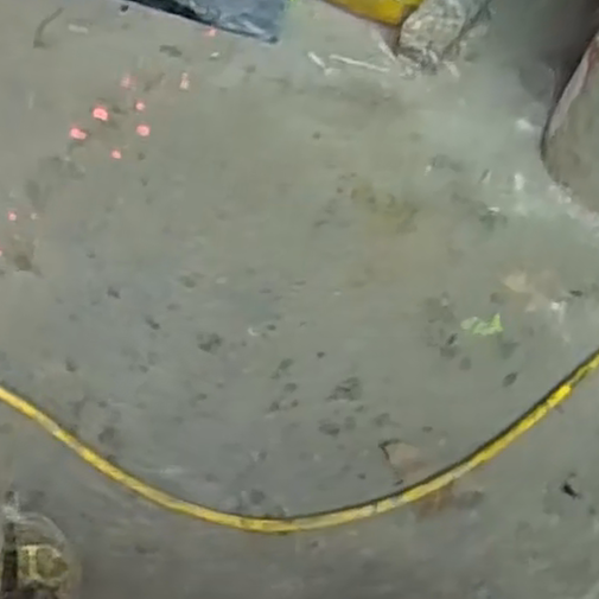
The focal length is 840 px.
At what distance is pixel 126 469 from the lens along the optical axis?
2.337 feet

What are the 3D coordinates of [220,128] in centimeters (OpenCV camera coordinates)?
(-8.7, -18.6, 90.0)

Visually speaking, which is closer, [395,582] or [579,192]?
[395,582]

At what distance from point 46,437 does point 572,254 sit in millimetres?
546

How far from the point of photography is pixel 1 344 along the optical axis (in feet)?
2.487

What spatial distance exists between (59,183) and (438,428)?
0.445m

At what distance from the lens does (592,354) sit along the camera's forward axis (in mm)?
808

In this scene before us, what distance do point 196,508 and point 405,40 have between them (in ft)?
1.865

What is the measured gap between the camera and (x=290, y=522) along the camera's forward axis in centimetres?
71.1

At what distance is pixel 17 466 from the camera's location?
2.322ft

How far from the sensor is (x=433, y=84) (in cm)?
97.3

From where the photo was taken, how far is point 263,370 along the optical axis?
0.774 metres

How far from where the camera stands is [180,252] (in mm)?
834

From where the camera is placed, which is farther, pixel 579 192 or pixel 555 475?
pixel 579 192

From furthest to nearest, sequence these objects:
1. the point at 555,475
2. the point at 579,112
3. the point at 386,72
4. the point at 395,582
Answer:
the point at 386,72, the point at 579,112, the point at 555,475, the point at 395,582

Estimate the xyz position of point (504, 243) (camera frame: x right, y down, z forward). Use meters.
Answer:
(0.208, -0.057, 0.865)

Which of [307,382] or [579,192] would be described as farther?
[579,192]

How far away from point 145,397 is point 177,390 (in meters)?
0.030

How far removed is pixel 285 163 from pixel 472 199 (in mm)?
200

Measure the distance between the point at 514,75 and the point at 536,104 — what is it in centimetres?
5.3

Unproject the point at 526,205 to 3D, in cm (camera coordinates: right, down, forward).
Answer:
(23.5, -9.8, 88.7)

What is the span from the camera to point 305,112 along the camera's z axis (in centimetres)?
92.4

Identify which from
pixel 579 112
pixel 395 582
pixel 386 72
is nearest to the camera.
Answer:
pixel 395 582
